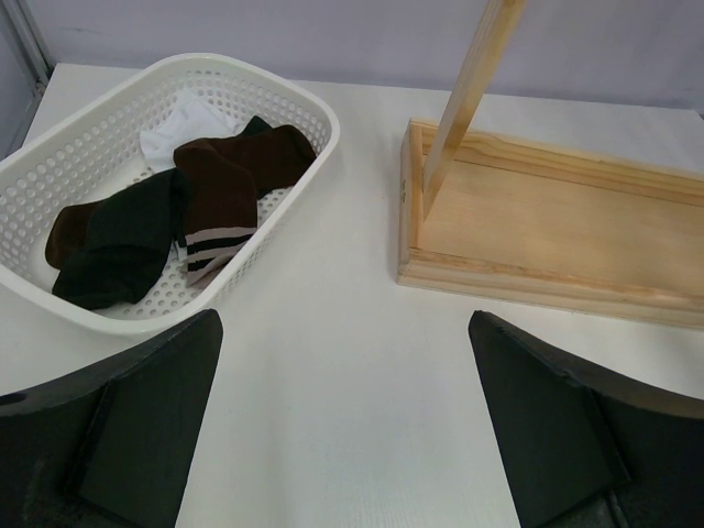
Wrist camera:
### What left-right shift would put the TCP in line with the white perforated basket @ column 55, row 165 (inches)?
Estimate: 11.8 inches left.

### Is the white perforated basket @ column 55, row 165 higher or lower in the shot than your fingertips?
In the shot, the white perforated basket @ column 55, row 165 appears higher than the fingertips.

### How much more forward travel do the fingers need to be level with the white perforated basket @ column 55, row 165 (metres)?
0.270 metres more.

